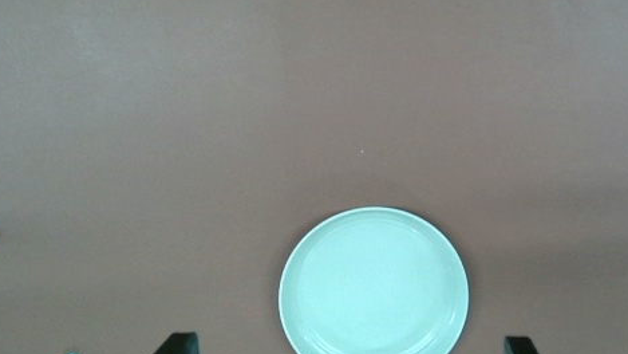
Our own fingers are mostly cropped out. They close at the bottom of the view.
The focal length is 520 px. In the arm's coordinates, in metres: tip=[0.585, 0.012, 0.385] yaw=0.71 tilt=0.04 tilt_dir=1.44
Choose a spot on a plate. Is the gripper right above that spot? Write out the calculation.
Plate: pixel (374, 283)
Where the gripper would land: (364, 184)
Offset right in the picture ≈ 0.008 m
Offset up in the picture ≈ -0.109 m
Picture right, in the arm's axes = (cos(yaw), sin(yaw)) = (cos(0.71), sin(0.71)) = (0.758, 0.652)
Picture up, in the arm's axes = (-sin(yaw), cos(yaw)) = (-0.652, 0.758)
Move = offset right × picture right + offset up × picture up = 0.008 × (0.758, 0.652) + (-0.109) × (-0.652, 0.758) = (0.077, -0.077) m
Goal = tip + move = (0.585, 0.012) + (0.077, -0.077) = (0.662, -0.065) m
Length of the move = √(0.077² + (-0.077)²) = 0.109 m
Lined up (within 0.02 m)? 0.109 ≥ 0.02, so no
